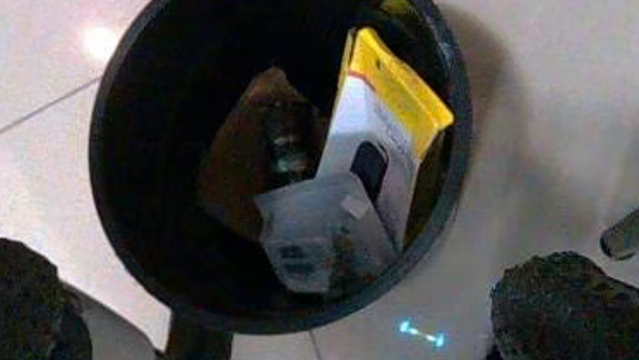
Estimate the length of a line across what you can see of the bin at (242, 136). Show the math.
True size: about 25.8 cm
Edge pixels: (91, 136), (468, 136)
Apparent size = 468 - 91 = 377 px
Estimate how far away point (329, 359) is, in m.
0.629
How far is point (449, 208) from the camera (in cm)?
43.0
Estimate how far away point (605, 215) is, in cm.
56.0
